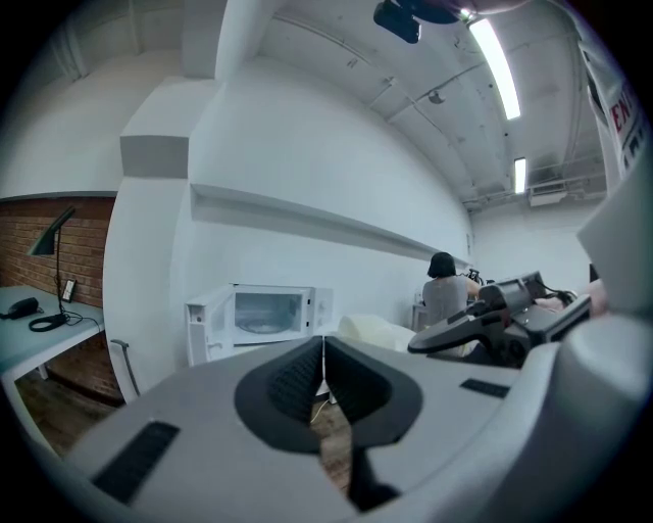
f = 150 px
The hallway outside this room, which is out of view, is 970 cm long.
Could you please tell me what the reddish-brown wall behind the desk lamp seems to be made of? The wall seems to be made of brick.
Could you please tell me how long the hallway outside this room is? The hallway outside this room is 970 cm long.
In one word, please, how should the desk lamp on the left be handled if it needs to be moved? Gently
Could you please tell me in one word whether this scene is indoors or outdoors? Indoors
Estimate how far from the lens the microwave at column 260, row 315 is. Give it in cm. Roughly is fine. Answer in a sentence. The depth at the microwave at column 260, row 315 is 78 centimetres.
